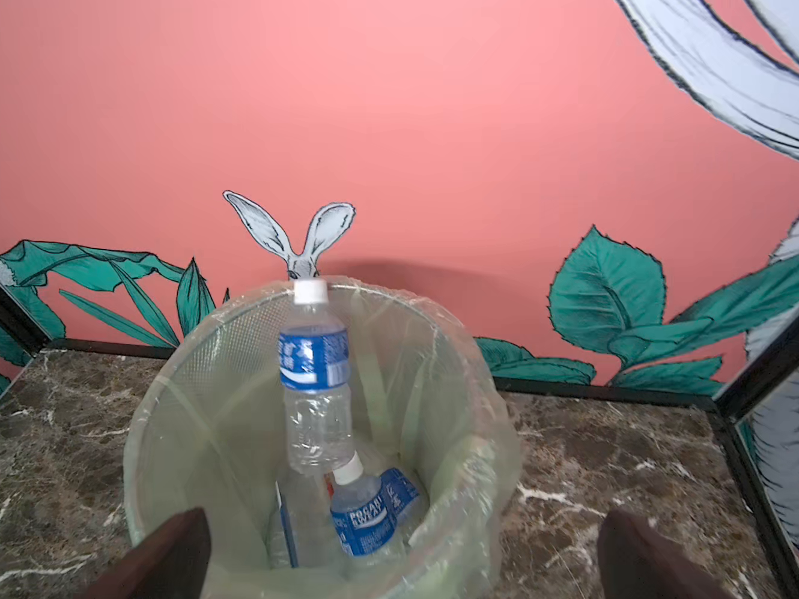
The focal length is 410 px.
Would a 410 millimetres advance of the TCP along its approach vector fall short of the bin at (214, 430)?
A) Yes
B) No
B
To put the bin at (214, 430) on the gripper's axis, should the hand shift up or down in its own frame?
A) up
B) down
B
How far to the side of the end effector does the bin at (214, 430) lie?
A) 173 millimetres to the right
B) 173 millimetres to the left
B
